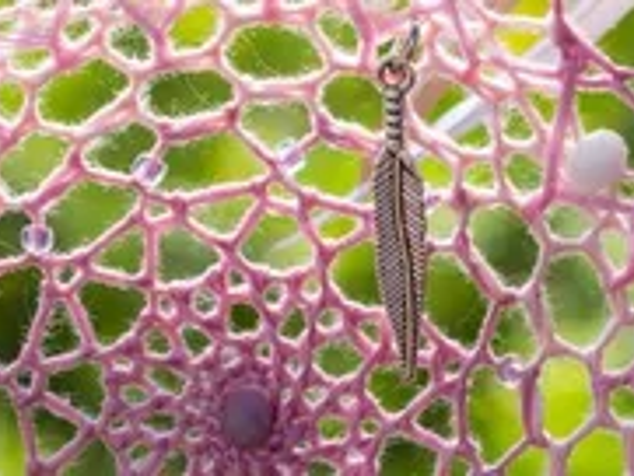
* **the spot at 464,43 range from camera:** 17.2 inches
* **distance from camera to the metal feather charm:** 16.6 inches
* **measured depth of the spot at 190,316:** 18.2 inches
